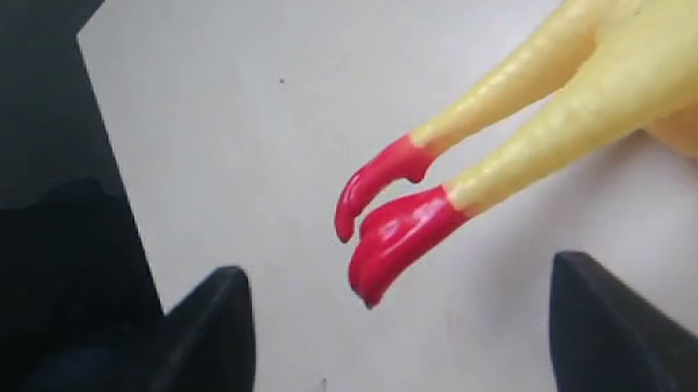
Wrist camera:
The gripper-frame vertical offset from the gripper line to the whole rubber chicken near (681, 49) comes out to 3.6cm up.
To line the gripper up with the whole rubber chicken near (681, 49), it needs to move 6.7cm to the right.
The axial distance from the jaws to the whole rubber chicken near (681, 49) is 5.4cm.
